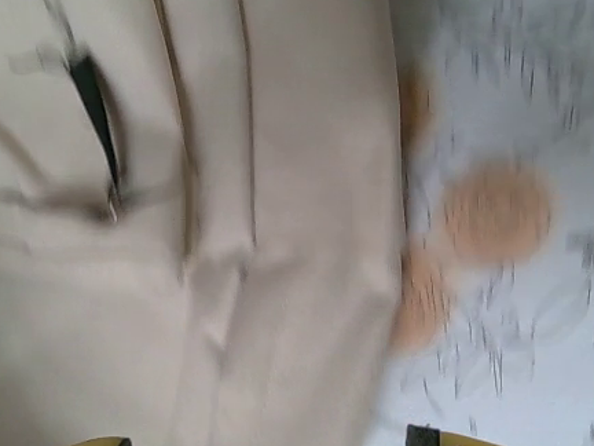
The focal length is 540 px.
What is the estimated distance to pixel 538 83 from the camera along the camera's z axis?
136mm

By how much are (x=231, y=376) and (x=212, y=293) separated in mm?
28

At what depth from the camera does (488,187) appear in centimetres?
14.6

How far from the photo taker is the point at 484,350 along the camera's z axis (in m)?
0.154

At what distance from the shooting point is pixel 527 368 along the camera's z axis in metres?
0.149

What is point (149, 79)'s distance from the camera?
0.533 ft

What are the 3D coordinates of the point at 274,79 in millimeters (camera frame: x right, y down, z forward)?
(-7, -41, 157)

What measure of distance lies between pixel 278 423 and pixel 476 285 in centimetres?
7.5

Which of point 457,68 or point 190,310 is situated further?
point 190,310

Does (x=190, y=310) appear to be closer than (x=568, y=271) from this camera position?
No

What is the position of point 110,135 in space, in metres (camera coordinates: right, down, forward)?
(-0.061, -0.028, 0.174)

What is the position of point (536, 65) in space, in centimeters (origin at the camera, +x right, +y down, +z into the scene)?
(5.8, -3.8, 13.5)

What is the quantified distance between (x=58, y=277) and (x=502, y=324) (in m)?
0.177

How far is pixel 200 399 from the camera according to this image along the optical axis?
0.194 meters

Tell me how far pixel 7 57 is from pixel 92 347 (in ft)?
0.404

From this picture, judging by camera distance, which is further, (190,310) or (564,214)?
(190,310)

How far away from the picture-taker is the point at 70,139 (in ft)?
0.620

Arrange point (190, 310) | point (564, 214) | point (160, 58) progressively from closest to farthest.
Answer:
point (564, 214) < point (160, 58) < point (190, 310)

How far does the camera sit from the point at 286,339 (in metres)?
0.167

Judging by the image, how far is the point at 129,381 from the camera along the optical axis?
223 millimetres

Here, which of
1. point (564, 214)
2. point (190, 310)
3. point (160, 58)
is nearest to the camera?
point (564, 214)

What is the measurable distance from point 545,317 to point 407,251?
0.041 metres

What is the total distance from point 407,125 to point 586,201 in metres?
0.049
